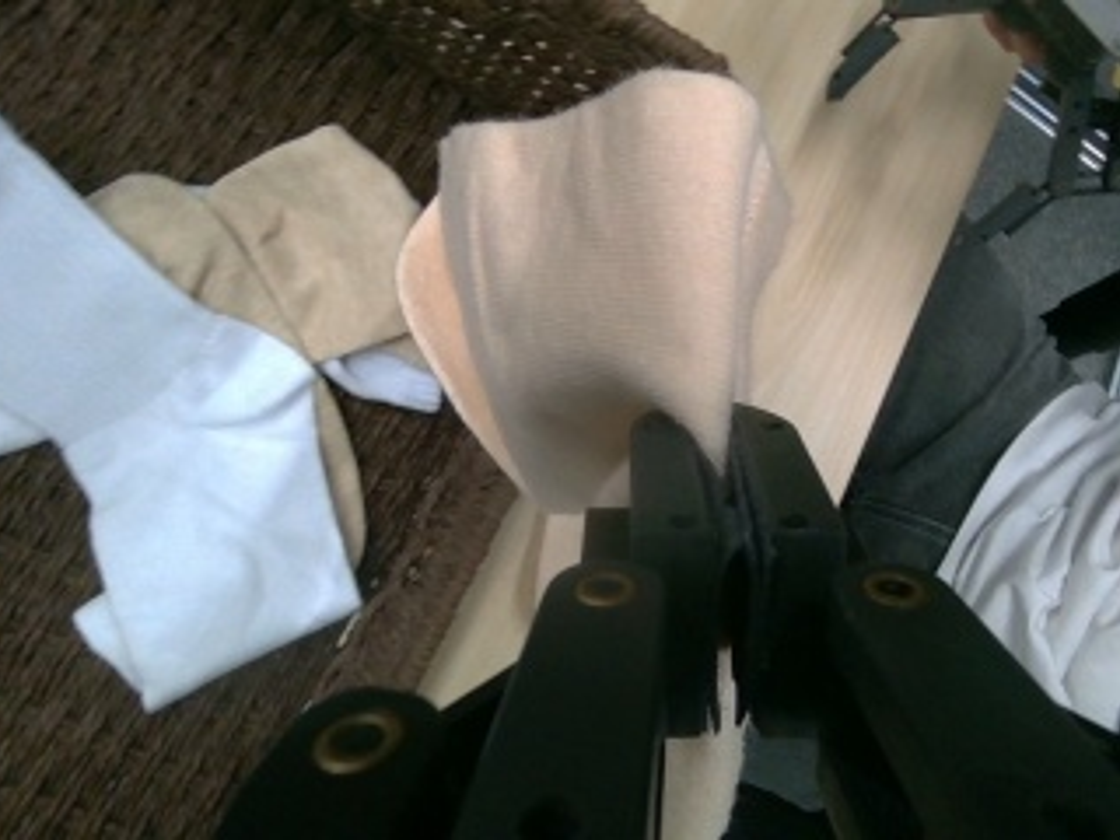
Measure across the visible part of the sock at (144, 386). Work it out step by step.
Physical span ≈ 18.3 cm
Edges: (36, 155), (267, 650)
Apparent span = √((267 - 36)² + (650 - 155)²) = 546 px
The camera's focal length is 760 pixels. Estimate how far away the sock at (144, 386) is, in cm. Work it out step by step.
Distance from the camera = focal length × physical span / apparent span = 760 × 18.3 / 546 = 25.5 cm
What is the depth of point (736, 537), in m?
0.088
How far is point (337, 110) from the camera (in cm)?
31.6
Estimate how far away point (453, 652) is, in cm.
32.0
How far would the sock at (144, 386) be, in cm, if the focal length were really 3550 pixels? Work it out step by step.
Distance from the camera = focal length × physical span / apparent span = 3550 × 18.3 / 546 = 119.0 cm
